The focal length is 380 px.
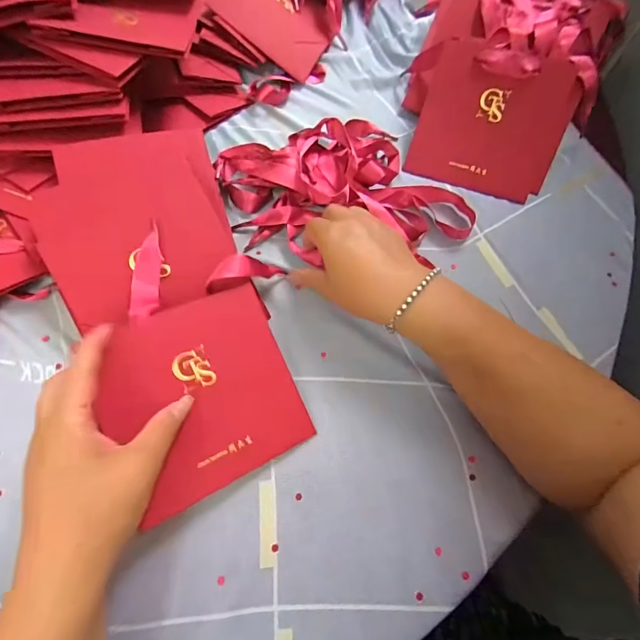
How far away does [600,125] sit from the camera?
1.691 feet

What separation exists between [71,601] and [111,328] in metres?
0.163

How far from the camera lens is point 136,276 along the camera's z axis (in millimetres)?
309

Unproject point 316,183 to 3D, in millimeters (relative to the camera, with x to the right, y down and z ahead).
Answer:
(-4, -134, 375)

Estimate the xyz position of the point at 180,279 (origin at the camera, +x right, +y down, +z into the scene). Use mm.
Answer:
(-121, -36, 330)

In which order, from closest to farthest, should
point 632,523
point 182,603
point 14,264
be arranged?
1. point 632,523
2. point 182,603
3. point 14,264

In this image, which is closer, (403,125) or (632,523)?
(632,523)

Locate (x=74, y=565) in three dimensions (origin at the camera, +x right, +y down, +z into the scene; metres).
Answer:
(-0.124, 0.124, 0.192)

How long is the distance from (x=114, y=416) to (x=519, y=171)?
0.455 metres

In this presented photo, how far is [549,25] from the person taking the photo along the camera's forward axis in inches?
15.34

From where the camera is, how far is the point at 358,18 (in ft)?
1.785

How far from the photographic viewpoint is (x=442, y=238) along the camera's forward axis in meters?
0.400

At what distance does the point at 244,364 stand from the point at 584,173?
44.2 centimetres

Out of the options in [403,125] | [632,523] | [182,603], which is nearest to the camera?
[632,523]

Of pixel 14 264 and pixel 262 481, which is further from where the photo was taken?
pixel 14 264

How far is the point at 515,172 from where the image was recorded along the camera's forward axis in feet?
1.374

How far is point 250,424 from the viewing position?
0.303m

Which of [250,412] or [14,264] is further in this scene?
[14,264]

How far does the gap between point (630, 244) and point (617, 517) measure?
0.961 feet

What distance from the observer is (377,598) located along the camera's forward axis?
0.270 meters

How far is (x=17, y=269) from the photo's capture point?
13.69 inches

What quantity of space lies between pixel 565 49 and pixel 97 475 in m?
0.580

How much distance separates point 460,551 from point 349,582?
0.086 meters
